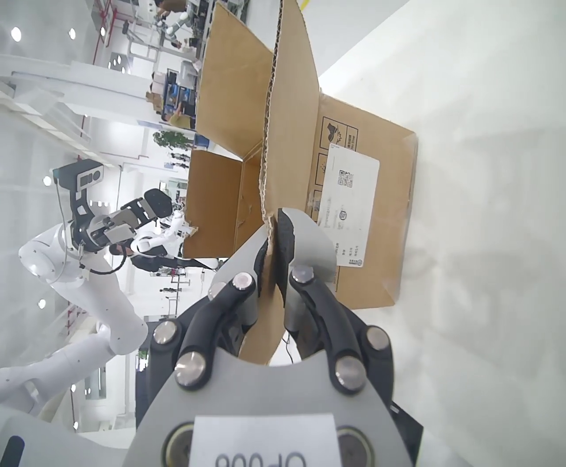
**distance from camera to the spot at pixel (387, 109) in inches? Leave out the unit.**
12.6

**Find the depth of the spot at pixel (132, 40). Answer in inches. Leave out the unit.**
178.0

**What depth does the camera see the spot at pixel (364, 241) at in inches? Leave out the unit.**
9.9

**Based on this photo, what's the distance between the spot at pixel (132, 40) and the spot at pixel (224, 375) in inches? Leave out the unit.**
275.5

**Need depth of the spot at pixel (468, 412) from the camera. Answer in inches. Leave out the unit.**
7.5

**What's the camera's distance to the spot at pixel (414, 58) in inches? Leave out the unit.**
11.0

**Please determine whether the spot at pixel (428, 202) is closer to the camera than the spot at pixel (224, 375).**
no

